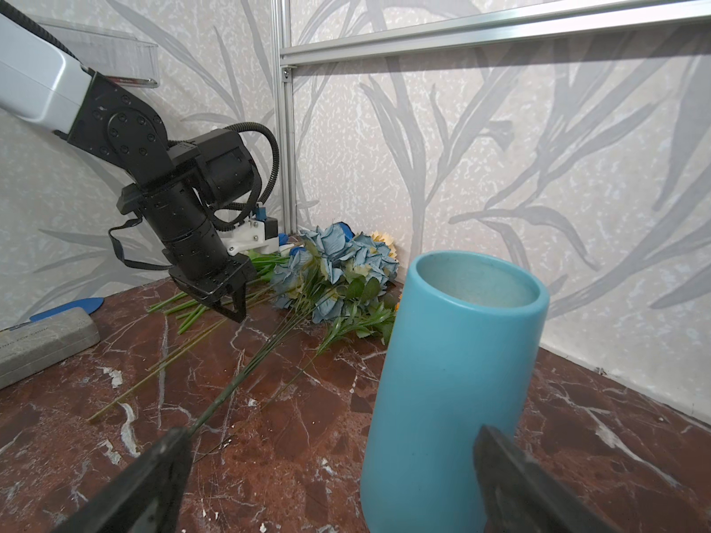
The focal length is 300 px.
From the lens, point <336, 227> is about 0.447 m away.
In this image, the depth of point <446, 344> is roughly 0.155 m.
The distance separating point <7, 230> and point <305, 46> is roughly 0.624 m.
